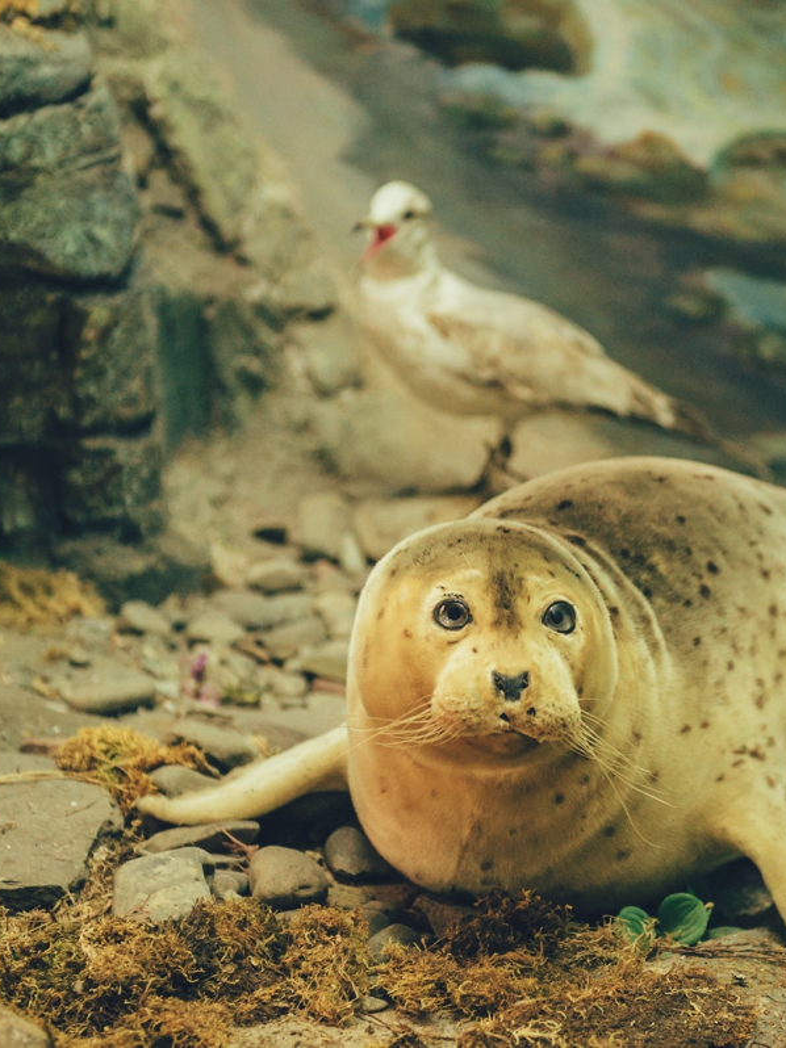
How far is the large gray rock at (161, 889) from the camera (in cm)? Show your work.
Opposite edges: (114, 889), (210, 889)
Physical span ~ 22.9 cm
Apparent span = 210 - 114 = 96 px
Focal length ~ 1190 px
Distance from the camera = focal length * physical span / apparent span = 1190 * 22.9 / 96 = 283.9 cm
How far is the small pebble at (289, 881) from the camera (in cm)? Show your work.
Opposite edges: (249, 877), (328, 877)
Physical span ~ 19.8 cm
Apparent span = 328 - 249 = 79 px
Distance from the camera = focal length * physical span / apparent span = 1190 * 19.8 / 79 = 298.3 cm
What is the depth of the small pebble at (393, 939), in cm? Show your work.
Opposite edges: (369, 952), (417, 931)
Physical span ~ 12.6 cm
Apparent span = sqrt((417 - 369)**2 + (952 - 931)**2) = 52 px
Distance from the camera = focal length * physical span / apparent span = 1190 * 12.6 / 52 = 288.3 cm
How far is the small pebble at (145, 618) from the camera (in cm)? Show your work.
Opposite edges: (119, 612), (172, 627)
Physical span ~ 21.9 cm
Apparent span = sqrt((172 - 119)**2 + (627 - 612)**2) = 55 px
Distance from the camera = focal length * physical span / apparent span = 1190 * 21.9 / 55 = 473.8 cm
